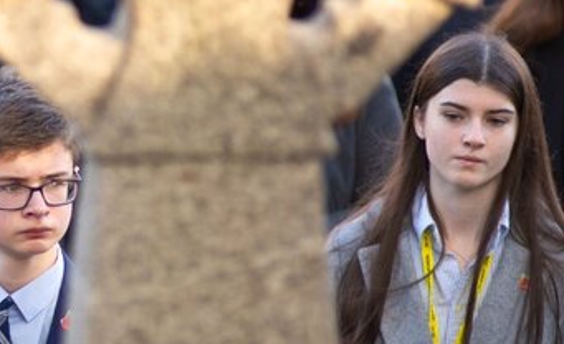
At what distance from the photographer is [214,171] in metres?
5.56

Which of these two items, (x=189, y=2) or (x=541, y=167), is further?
(x=541, y=167)

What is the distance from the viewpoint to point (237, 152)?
5.55 metres

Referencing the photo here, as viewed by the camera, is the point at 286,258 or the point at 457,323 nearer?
the point at 286,258

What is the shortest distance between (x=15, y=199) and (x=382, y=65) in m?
2.45

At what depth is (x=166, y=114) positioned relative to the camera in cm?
549

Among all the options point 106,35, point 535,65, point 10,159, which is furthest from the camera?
point 535,65

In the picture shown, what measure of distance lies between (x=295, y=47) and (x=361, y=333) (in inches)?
124

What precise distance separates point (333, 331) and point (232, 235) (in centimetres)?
27

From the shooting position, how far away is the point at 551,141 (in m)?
10.8

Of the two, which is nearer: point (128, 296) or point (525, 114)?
point (128, 296)

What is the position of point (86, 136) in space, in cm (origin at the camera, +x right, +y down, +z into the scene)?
(-23, -4, 549)

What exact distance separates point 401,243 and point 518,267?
0.73 ft

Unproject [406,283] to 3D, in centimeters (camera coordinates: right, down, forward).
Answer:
(23, 20, 870)

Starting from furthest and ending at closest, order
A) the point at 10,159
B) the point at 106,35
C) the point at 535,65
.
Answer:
the point at 535,65 > the point at 10,159 > the point at 106,35

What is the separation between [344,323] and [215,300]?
10.3 feet

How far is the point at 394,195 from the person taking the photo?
897 centimetres

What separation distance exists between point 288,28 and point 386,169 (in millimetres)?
4505

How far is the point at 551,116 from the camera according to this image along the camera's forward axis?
35.5ft

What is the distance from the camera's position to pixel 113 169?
217 inches

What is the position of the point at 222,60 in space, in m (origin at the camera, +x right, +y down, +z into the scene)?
(-0.07, -0.13, 5.49)

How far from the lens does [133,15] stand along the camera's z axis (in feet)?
17.9

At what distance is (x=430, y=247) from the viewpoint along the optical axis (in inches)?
348
